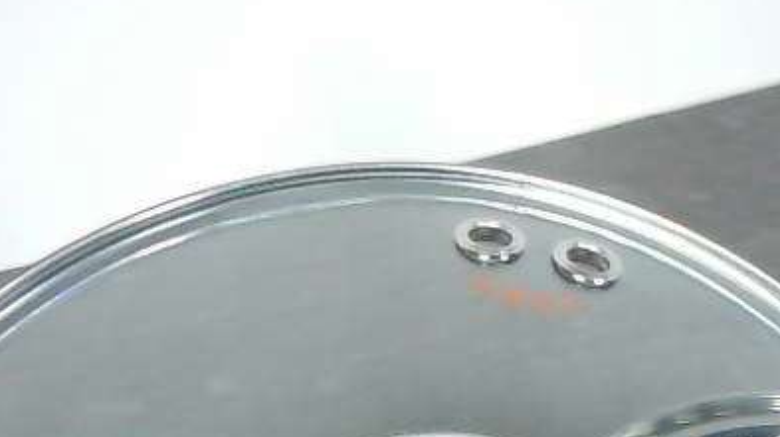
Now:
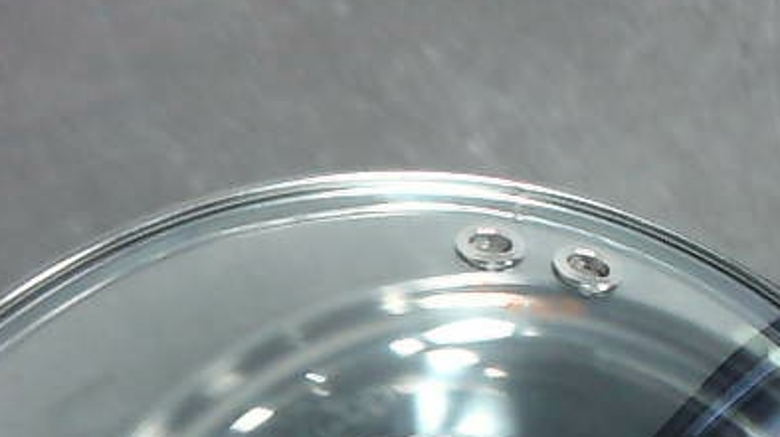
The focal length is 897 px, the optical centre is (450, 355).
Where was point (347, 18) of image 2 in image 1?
[702, 205]
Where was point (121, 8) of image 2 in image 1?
hidden
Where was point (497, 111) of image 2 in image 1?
out of view
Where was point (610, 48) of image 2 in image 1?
out of view
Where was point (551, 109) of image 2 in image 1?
out of view
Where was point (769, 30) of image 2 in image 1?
out of view
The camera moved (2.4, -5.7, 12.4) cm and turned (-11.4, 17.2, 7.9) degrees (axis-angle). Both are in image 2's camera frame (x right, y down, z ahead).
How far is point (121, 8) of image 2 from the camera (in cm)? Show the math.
Match in image 1: hidden, so can't triangulate
Depth by eye ≈ 58.1 cm
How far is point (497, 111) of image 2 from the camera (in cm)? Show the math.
Match in image 1: out of view, so can't triangulate
Depth by eye ≈ 53.3 cm
